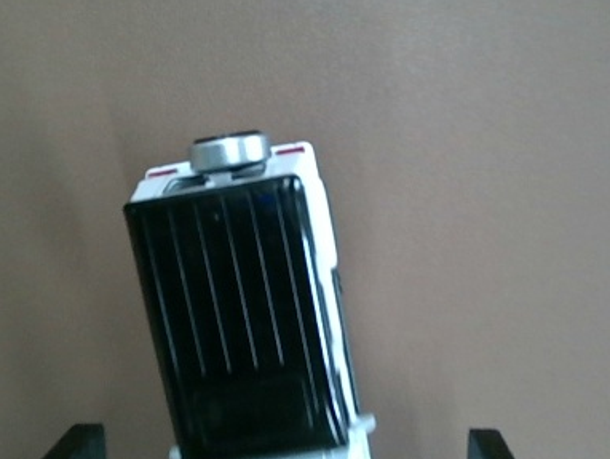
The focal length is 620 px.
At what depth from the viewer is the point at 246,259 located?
0.15m

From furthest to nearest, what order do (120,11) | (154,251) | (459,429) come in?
(459,429) → (120,11) → (154,251)

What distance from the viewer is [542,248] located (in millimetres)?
202

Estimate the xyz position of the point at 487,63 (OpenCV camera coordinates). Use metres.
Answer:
(0.058, -0.053, 0.193)

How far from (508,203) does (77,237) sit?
5.49 inches

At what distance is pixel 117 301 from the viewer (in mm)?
203

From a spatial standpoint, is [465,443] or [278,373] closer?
[278,373]

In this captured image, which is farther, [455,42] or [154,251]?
[455,42]

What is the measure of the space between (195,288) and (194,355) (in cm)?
1.7

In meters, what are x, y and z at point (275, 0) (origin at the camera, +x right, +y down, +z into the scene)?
(-0.009, -0.070, 0.190)

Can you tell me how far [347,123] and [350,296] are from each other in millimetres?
56

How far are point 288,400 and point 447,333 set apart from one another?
73 mm

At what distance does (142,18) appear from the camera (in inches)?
7.48

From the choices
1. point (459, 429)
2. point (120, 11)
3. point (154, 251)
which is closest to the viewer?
point (154, 251)

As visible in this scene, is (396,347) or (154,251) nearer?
(154,251)

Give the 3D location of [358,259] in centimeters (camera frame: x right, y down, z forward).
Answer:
(1.8, 1.0, 20.2)

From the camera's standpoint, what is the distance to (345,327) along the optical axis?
0.672 ft

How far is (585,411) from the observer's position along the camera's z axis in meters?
0.21

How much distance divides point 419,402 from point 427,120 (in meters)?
0.09

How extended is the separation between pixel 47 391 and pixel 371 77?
0.15m

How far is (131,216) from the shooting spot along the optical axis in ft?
0.49

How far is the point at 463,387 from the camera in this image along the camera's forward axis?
209mm

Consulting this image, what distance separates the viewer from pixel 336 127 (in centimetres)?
19.5
